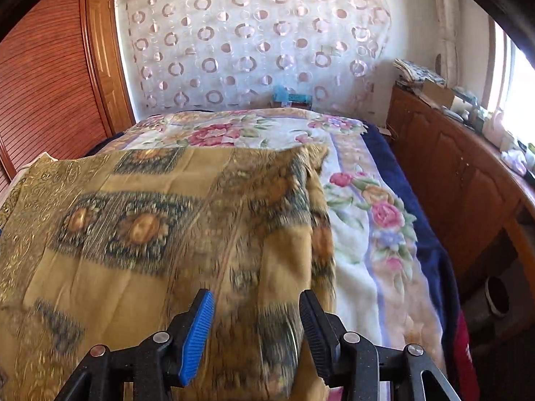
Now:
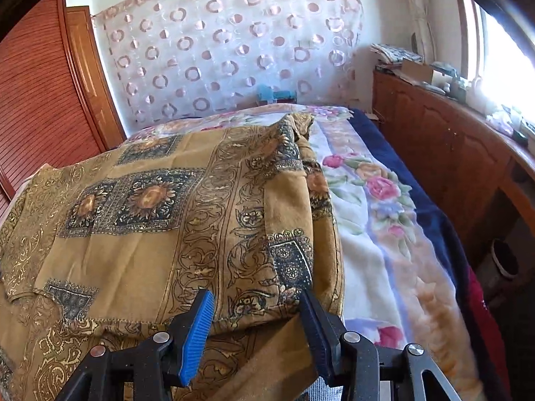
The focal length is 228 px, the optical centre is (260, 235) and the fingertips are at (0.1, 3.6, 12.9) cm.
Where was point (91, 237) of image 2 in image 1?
[80, 261]
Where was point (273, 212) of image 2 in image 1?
[269, 278]
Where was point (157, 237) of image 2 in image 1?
[146, 282]
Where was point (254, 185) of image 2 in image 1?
[254, 236]
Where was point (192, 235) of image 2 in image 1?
[182, 289]
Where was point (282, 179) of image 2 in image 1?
[285, 238]
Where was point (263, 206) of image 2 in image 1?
[260, 268]
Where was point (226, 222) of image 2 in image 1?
[219, 283]
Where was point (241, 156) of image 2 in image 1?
[244, 191]
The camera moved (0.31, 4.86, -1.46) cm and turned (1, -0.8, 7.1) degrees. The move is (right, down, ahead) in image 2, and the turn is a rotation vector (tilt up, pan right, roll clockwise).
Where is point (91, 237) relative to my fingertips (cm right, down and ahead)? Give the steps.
Match in image 1: (80, 261)
Lens distortion: too large to triangulate
Depth by eye ≈ 17.9 cm
Right of the camera ≈ -16.7 cm
Down from the camera ≈ 0.3 cm
Offset = (right, down, depth) − fingertips = (-16.7, 0.3, 17.9) − (0.1, 3.6, 12.9) = (-16.8, -3.3, 5.0) cm
Between the fingers? no
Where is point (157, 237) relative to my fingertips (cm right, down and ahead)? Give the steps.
Match in image 1: (146, 282)
Lens distortion: too large to triangulate
Depth by eye ≈ 17.4 cm
Right of the camera ≈ -8.5 cm
Down from the camera ≈ 0.2 cm
Offset = (right, down, depth) − fingertips = (-8.5, 0.2, 17.4) − (0.1, 3.6, 12.9) = (-8.6, -3.4, 4.5) cm
Between the fingers? no
